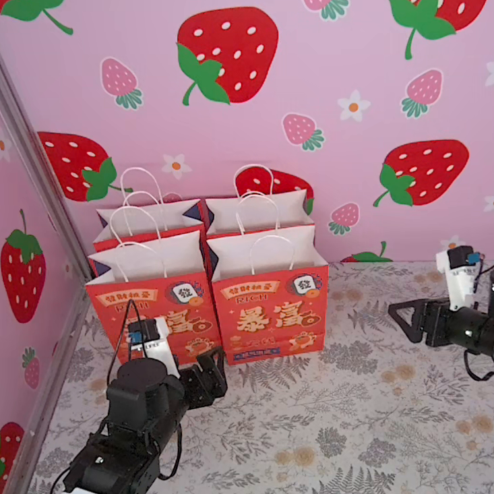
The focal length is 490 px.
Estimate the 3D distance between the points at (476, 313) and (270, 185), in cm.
48.9
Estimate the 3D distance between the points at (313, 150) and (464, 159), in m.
0.33
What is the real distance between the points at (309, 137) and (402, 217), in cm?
29.6
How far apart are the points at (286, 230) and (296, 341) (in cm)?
23.9
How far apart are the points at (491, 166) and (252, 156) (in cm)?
51.6
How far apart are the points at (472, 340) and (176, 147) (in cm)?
70.8
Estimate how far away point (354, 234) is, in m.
1.20
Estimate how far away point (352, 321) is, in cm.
114.0
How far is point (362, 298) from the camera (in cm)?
118.4
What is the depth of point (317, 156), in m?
1.04
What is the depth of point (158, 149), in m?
1.02
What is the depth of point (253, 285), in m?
0.88
